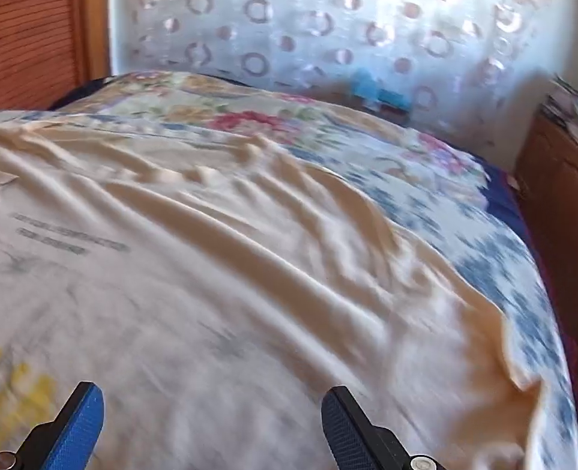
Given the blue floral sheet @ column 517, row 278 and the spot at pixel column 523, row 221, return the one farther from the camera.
The spot at pixel column 523, row 221.

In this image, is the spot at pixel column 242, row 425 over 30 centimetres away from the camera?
No.

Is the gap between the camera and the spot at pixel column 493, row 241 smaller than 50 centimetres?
Yes.

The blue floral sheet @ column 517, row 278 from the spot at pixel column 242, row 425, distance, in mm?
253 millimetres.

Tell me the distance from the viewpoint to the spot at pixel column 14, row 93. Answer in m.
0.808 metres.

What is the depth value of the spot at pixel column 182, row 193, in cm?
25.3 centimetres.

